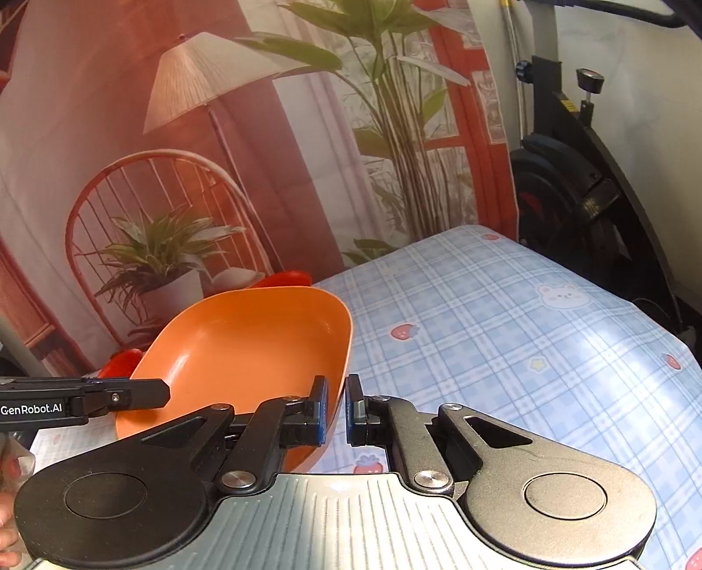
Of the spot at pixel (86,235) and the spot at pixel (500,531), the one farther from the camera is the spot at pixel (86,235).
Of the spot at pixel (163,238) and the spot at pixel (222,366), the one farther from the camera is the spot at pixel (163,238).
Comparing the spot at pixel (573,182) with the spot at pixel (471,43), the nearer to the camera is the spot at pixel (471,43).
